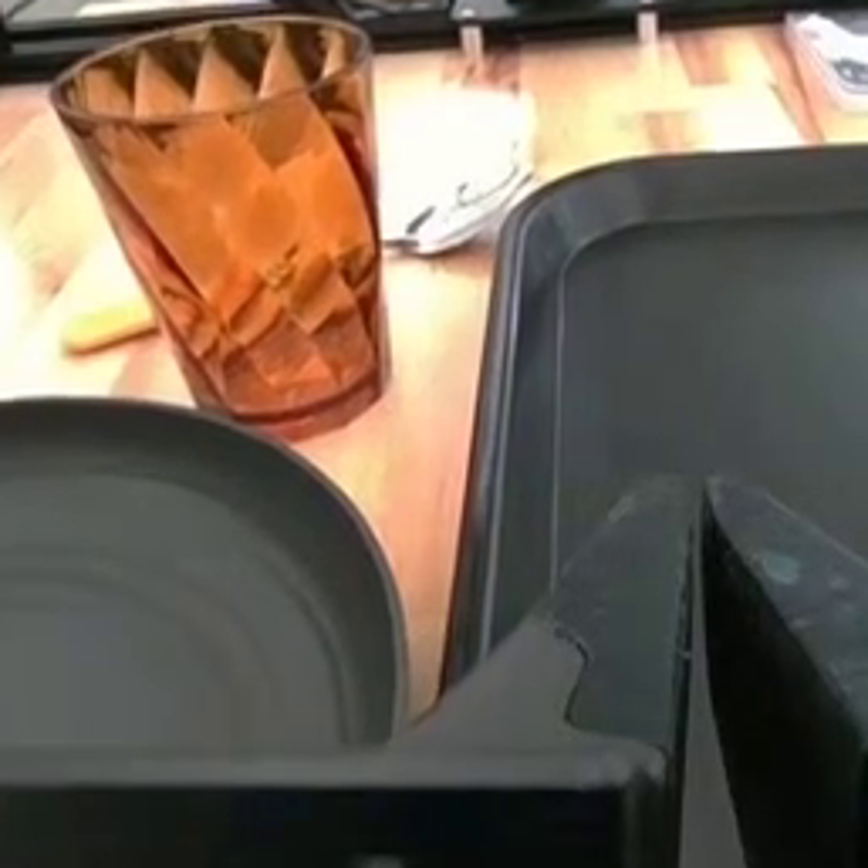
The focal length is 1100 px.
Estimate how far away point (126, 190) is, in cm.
29.7
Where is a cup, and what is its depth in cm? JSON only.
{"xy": [234, 221], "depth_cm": 30.4}
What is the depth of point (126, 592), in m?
0.274
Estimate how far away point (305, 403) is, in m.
0.339
